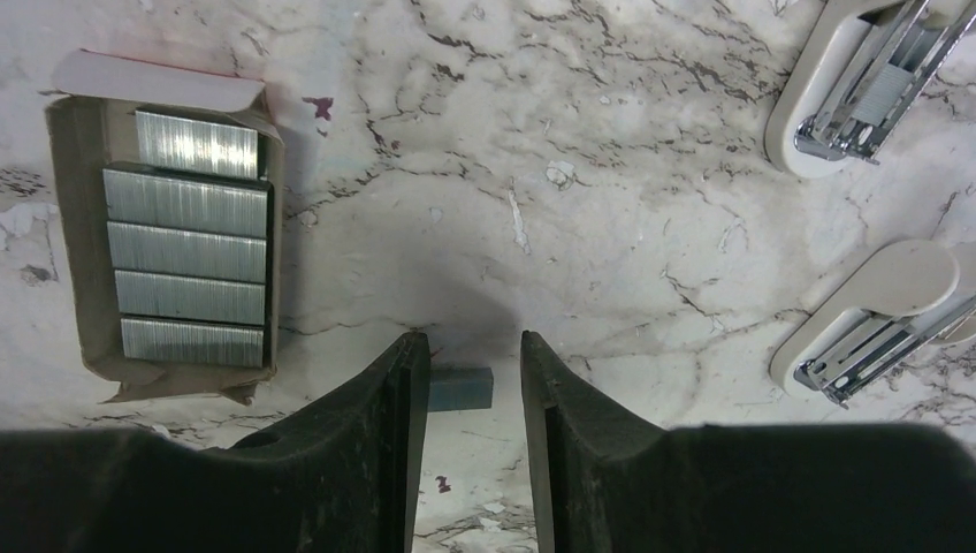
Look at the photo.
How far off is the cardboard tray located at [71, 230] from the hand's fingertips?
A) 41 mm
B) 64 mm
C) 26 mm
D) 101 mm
D
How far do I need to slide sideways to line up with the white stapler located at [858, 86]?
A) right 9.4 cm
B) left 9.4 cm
A
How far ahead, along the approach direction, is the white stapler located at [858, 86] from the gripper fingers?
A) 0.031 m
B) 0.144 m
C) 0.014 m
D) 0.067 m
A
